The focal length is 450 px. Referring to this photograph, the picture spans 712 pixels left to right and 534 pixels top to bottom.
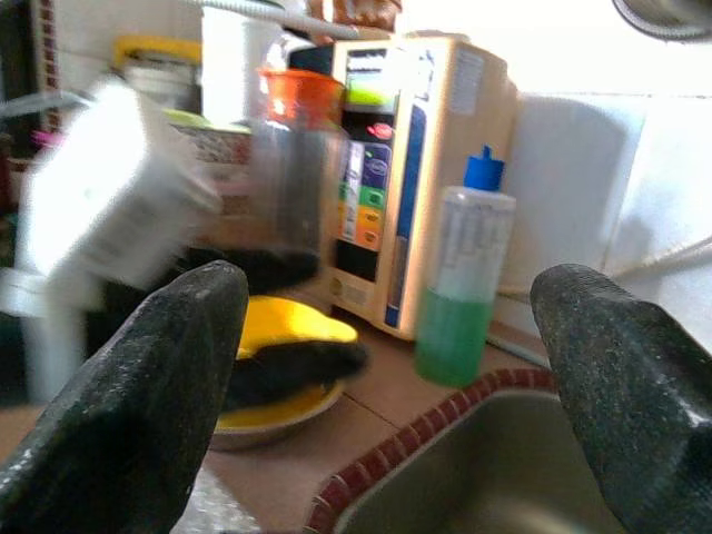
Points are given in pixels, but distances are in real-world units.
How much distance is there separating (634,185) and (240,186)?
38.9 cm

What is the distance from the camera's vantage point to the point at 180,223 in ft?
0.410

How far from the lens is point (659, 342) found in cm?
6.6

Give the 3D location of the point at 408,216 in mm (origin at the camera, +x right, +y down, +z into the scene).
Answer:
(47, -40, 401)

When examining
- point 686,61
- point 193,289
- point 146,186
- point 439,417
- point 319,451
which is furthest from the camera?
point 686,61

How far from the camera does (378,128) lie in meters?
0.415

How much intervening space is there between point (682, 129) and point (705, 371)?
452 mm

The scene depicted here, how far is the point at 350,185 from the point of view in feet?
1.457

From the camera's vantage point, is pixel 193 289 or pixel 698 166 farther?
pixel 698 166

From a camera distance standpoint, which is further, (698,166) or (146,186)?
(698,166)

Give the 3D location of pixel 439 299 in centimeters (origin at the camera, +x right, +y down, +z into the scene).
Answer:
(7.1, 3.3, 37.9)

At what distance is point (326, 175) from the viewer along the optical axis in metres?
0.430

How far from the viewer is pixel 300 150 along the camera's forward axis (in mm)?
410

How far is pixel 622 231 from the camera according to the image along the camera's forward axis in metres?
0.446

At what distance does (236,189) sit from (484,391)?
0.995ft

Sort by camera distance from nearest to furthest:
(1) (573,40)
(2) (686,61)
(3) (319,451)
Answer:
(3) (319,451)
(2) (686,61)
(1) (573,40)

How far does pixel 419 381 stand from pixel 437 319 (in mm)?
59

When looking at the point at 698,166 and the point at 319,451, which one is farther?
the point at 698,166

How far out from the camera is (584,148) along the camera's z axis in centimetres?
46.4

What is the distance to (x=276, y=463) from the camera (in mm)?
282

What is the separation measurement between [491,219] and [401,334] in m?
0.139

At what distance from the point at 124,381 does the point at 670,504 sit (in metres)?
0.075

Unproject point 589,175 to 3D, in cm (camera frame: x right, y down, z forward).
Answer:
(24.3, -8.9, 46.3)
